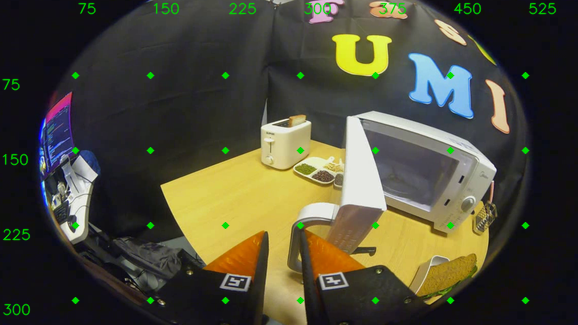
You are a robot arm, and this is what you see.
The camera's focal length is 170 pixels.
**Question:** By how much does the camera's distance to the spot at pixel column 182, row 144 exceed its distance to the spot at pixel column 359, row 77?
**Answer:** 113 mm

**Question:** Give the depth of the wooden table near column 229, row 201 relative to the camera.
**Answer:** 422 mm

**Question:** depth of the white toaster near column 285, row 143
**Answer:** 564 mm

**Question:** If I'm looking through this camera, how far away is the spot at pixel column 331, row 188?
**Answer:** 514 mm

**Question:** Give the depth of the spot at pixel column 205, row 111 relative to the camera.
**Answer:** 825 mm

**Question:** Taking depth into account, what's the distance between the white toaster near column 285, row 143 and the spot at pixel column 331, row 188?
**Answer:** 229 mm

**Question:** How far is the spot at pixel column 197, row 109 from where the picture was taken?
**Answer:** 784 mm

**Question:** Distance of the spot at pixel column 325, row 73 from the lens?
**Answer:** 794 mm

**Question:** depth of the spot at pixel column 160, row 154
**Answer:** 717 mm

